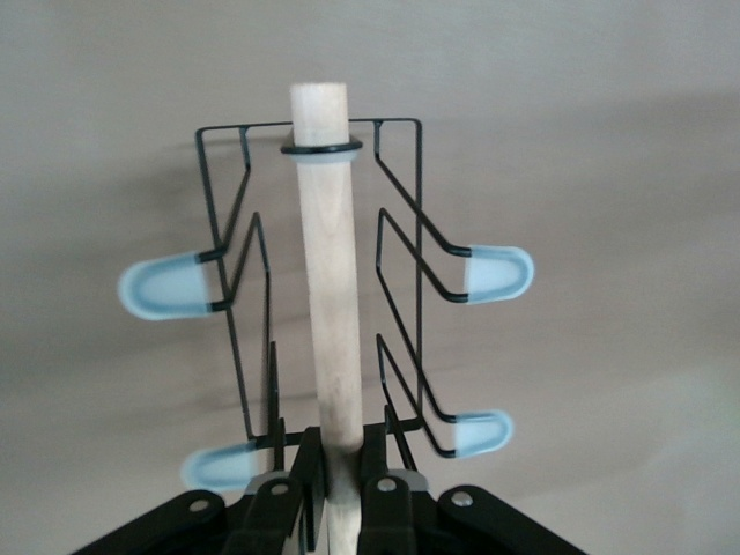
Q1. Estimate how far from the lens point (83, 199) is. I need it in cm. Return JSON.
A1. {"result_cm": 32.7}

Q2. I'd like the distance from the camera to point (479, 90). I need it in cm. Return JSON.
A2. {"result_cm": 35.5}

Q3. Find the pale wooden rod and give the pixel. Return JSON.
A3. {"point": [328, 267]}

